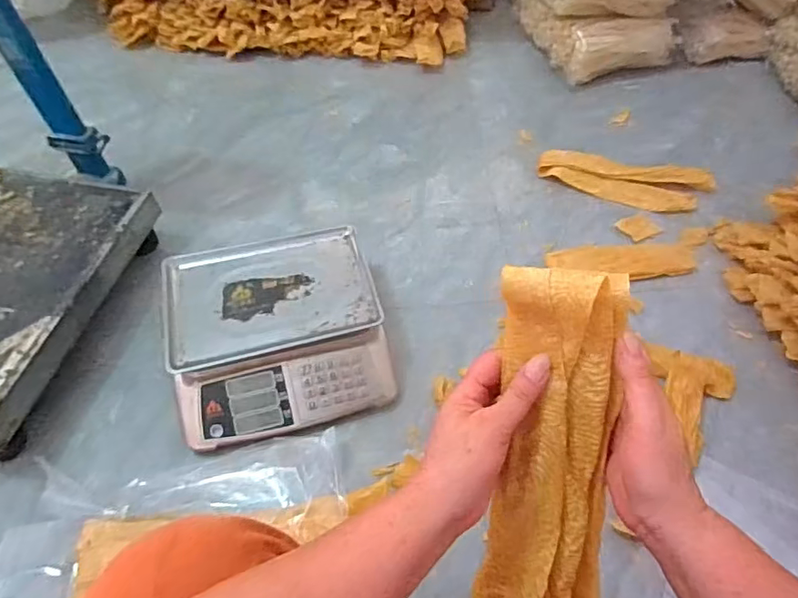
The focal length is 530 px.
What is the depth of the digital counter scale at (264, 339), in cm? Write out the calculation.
Endpoints: (164, 358), (384, 317)
True size ≈ 39.1 cm
Apparent size = sqrt((384 - 164)^2 + (358 - 317)^2) = 224 px
Distance from the camera = focal length * true size / apparent size = 530 * 39.1 / 224 = 92.5 cm
